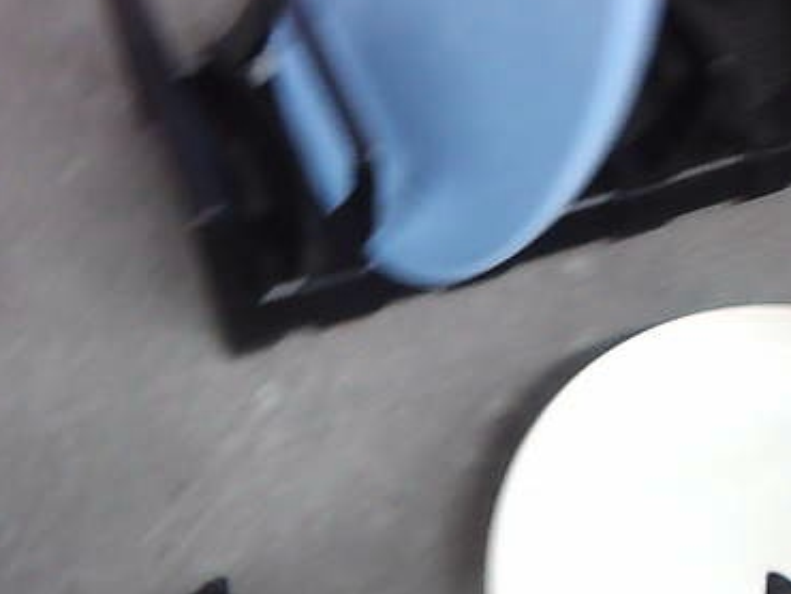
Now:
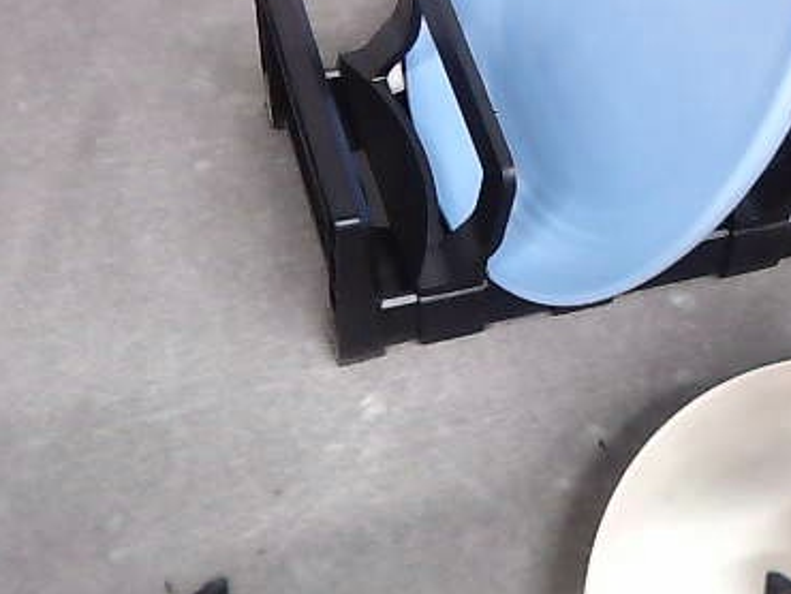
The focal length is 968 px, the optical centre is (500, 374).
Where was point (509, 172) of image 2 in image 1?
[378, 151]
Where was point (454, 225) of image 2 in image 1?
[330, 209]
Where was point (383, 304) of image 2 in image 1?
[266, 295]
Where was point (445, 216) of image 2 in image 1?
[319, 201]
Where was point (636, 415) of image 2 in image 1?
[535, 383]
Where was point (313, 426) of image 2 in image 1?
[208, 422]
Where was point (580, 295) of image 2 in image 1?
[461, 266]
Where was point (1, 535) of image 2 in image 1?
out of view
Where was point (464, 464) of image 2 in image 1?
[367, 447]
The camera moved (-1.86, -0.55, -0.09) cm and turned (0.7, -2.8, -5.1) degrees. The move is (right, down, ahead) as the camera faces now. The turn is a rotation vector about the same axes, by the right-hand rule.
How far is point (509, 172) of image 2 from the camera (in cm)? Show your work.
Match in image 1: (378, 151)
Lens distortion: small
Without the rotation = (378, 151) rotated by (-0.7, 2.8, 5.1) degrees = (446, 157)
Parallax in x = 446 - 509 = -63 px
Pixels from centre = 446 - 500 = -54 px
Depth = (focal length * move right - pixels from centre * move ahead) / parallax = (968 * (-1.86) - (-54) * (-0.09)) / (-63) = (-1800.48 - 4.86) / (-63) = -1805.34 / (-63) = 28.7 cm
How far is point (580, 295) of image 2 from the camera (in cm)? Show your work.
Match in image 1: (461, 266)
Lens distortion: small
Without the rotation = (461, 266) rotated by (-0.7, 2.8, 5.1) degrees = (517, 277)
Parallax in x = 517 - 580 = -63 px
Pixels from centre = 517 - 500 = 17 px
Depth = (focal length * move right - pixels from centre * move ahead) / parallax = (968 * (-1.86) - 17 * (-0.09)) / (-63) = (-1800.48 - (-1.53)) / (-63) = -1798.95 / (-63) = 28.6 cm
